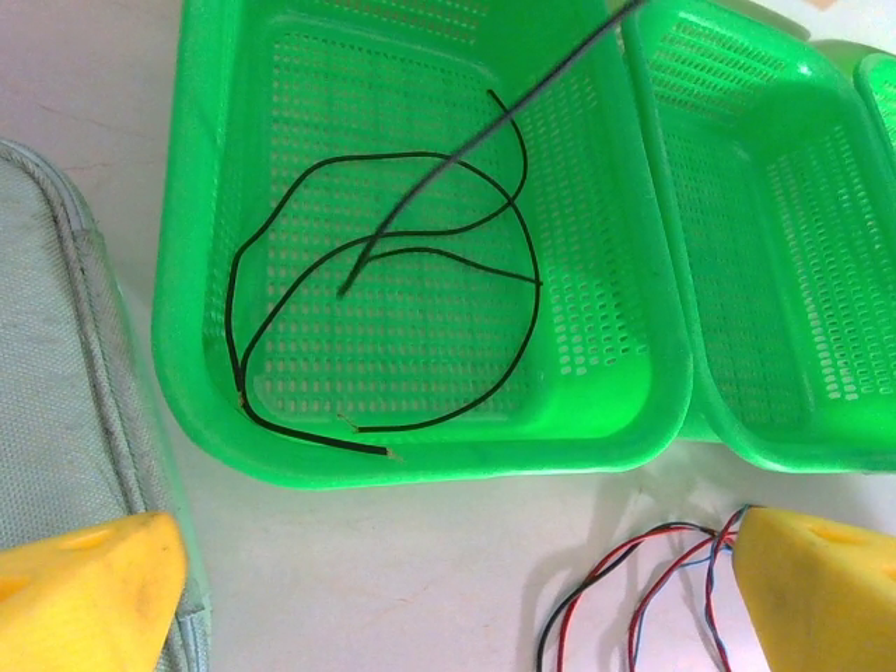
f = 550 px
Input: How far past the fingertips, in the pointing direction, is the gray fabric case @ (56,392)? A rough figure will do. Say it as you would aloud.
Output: Ten centimetres.
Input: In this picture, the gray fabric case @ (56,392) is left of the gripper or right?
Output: Left.
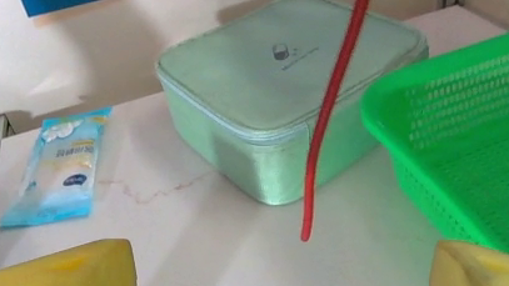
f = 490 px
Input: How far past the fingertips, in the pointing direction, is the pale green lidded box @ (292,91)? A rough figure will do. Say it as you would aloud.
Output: Thirty-six centimetres.
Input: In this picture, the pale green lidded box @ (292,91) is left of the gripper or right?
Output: Right.
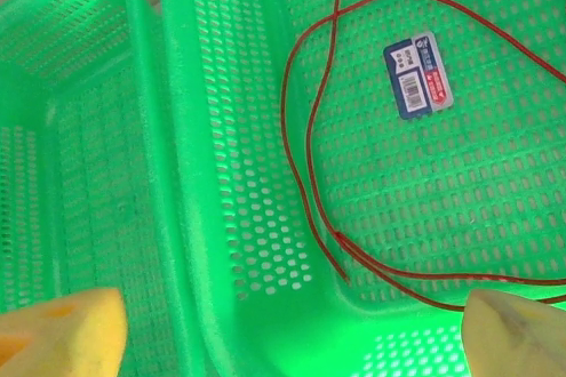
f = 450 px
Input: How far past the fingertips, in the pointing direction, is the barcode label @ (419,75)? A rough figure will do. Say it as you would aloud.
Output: Twenty-two centimetres.
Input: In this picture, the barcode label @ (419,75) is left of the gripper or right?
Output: Right.
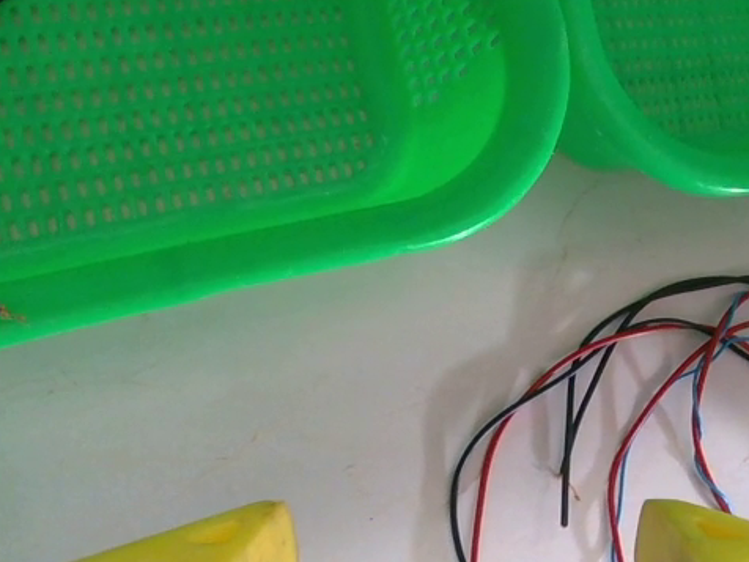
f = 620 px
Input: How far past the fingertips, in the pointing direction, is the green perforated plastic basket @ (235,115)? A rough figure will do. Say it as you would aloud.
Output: Twenty centimetres.
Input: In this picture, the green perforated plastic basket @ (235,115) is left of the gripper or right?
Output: Left.
